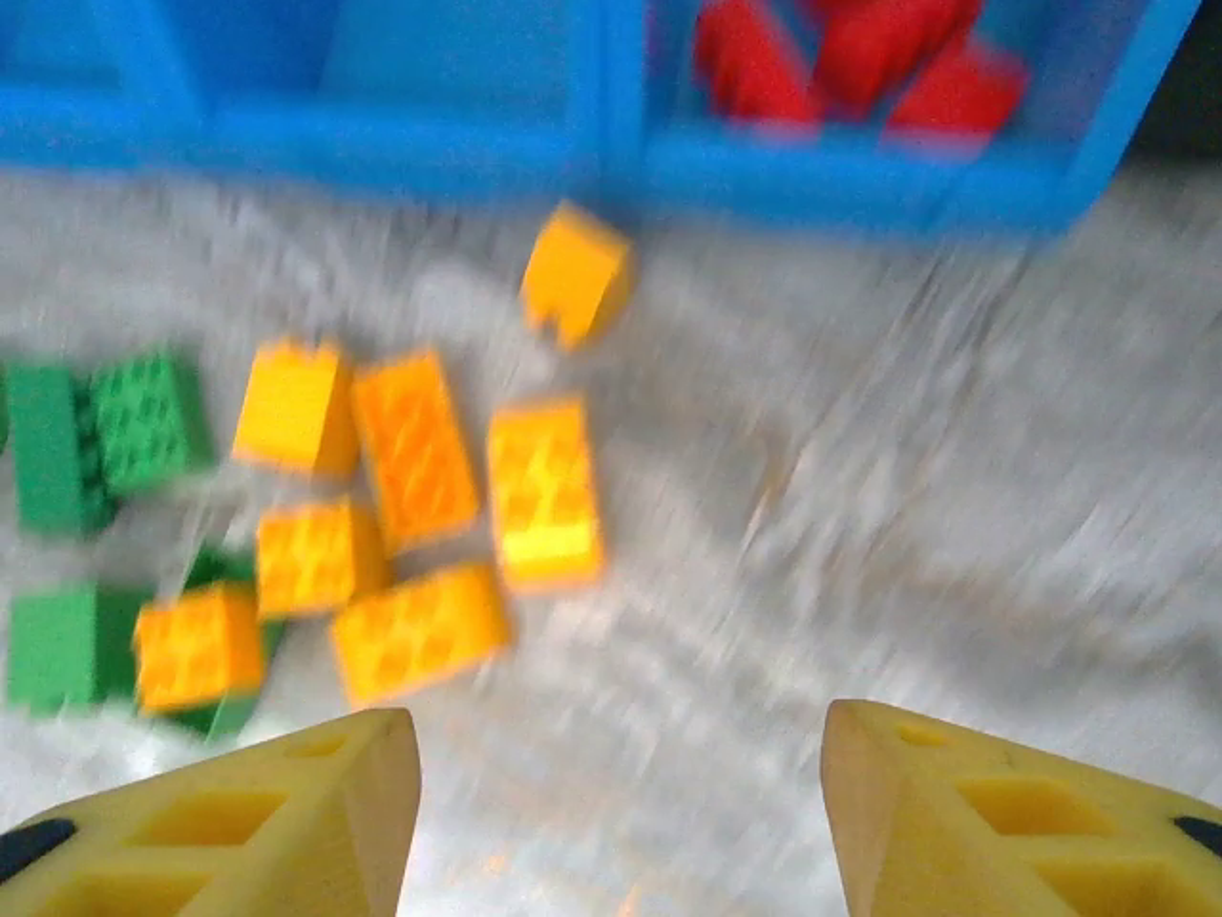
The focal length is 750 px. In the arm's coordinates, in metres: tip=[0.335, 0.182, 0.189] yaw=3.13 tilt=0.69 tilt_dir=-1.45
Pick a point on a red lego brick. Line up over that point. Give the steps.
Red lego brick: pixel (753, 71)
Spot straight below the gripper: (675, 675)
Gap right in the picture ~ 0.038 m
Gap up in the picture ~ 0.210 m
Picture right, in the arm's axes = (cos(yaw), sin(yaw)) = (cos(3.13), sin(3.13)) = (-1.000, 0.012)
Picture up, in the arm's axes = (-sin(yaw), cos(yaw)) = (-0.012, -1.000)
Move = gap right * picture right + gap up * picture up = 0.038 * (-1.000, 0.012) + 0.210 * (-0.012, -1.000) = (-0.041, -0.210) m
Goal = tip + move = (0.335, 0.182) + (-0.041, -0.210) = (0.294, -0.028) m
Length of the move = sqrt((-0.041)**2 + (-0.210)**2) = 0.214 m
Already lined up (within 0.02 m)? 0.214 >= 0.02, so no
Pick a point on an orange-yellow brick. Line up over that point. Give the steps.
Orange-yellow brick: pixel (413, 635)
Spot straight below the gripper: (675, 675)
Gap right in the picture ~ -0.087 m
Gap up in the picture ~ 0.015 m
Picture right, in the arm's axes = (cos(yaw), sin(yaw)) = (cos(3.13), sin(3.13)) = (-1.000, 0.012)
Picture up, in the arm's axes = (-sin(yaw), cos(yaw)) = (-0.012, -1.000)
Move = gap right * picture right + gap up * picture up = -0.087 * (-1.000, 0.012) + 0.015 * (-0.012, -1.000) = (0.087, -0.016) m
Goal = tip + move = (0.335, 0.182) + (0.087, -0.016) = (0.422, 0.166) m
Length of the move = sqrt(0.087**2 + (-0.016)**2) = 0.088 m
Already lined up (within 0.02 m)? 0.088 >= 0.02, so no
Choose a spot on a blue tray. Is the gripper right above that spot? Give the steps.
Blue tray: pixel (422, 65)
Spot straight below the gripper: (675, 675)
Gap right in the picture ~ -0.098 m
Gap up in the picture ~ 0.252 m
Picture right, in the arm's axes = (cos(yaw), sin(yaw)) = (cos(3.13), sin(3.13)) = (-1.000, 0.012)
Picture up, in the arm's axes = (-sin(yaw), cos(yaw)) = (-0.012, -1.000)
Move = gap right * picture right + gap up * picture up = -0.098 * (-1.000, 0.012) + 0.252 * (-0.012, -1.000) = (0.095, -0.253) m
Goal = tip + move = (0.335, 0.182) + (0.095, -0.253) = (0.430, -0.071) m
Length of the move = sqrt(0.095**2 + (-0.253)**2) = 0.270 m
Lined up (within 0.02 m)? 0.270 >= 0.02, so no
